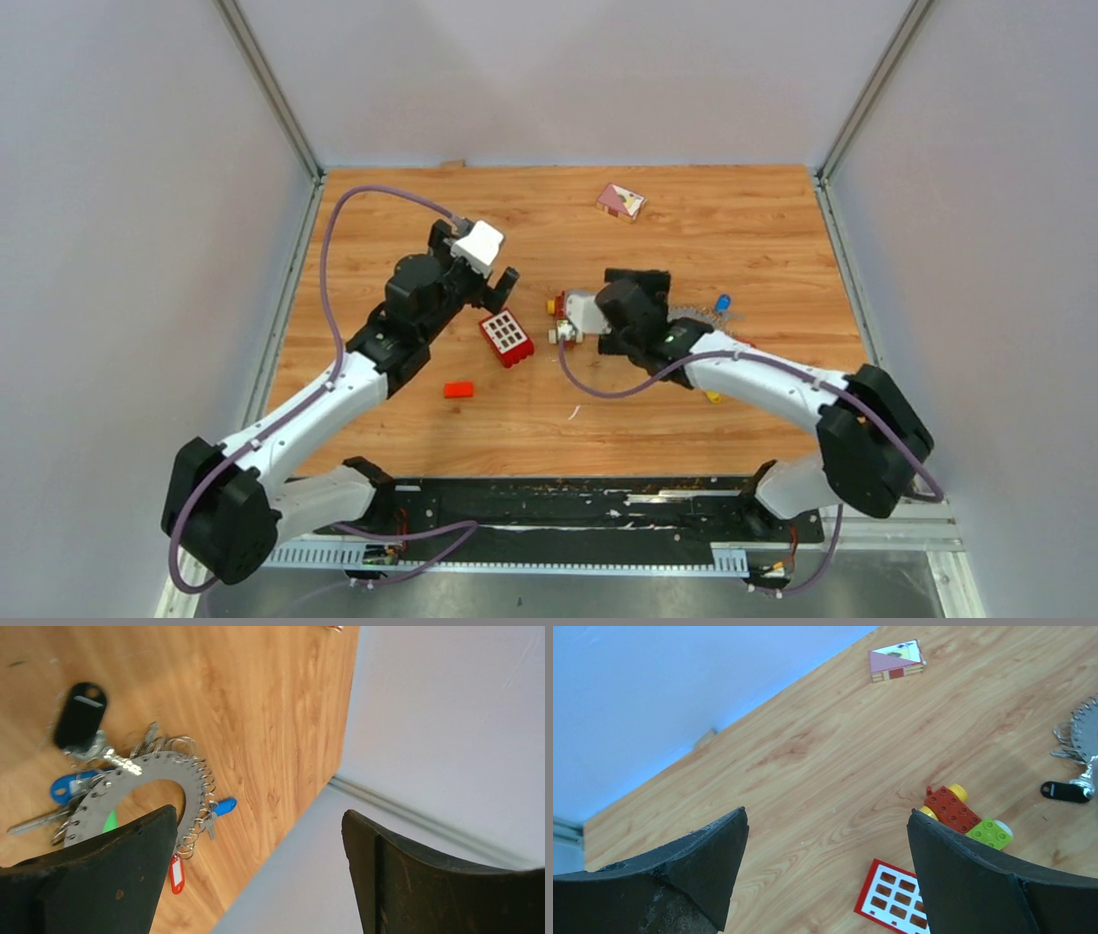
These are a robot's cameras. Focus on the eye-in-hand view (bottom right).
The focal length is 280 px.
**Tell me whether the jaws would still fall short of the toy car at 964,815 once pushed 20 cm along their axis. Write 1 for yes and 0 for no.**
0

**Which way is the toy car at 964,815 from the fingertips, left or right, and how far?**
It comes to 0.157 m to the right.

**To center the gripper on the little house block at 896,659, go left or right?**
Right for the little house block at 896,659.

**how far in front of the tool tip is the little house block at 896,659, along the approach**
The little house block at 896,659: 0.394 m.

